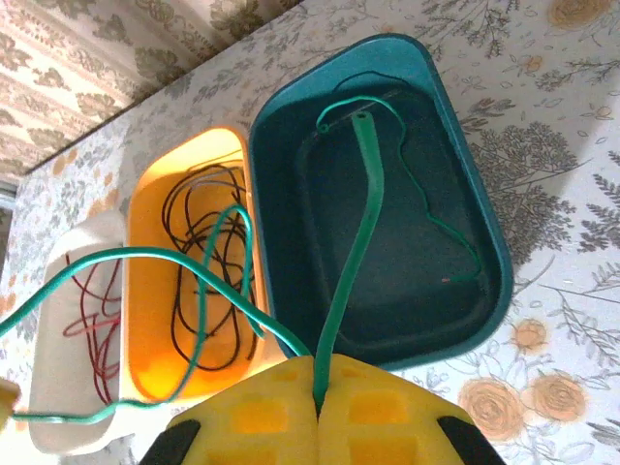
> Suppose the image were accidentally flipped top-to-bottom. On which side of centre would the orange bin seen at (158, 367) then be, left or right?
Left.
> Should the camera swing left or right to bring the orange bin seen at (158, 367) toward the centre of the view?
Left.
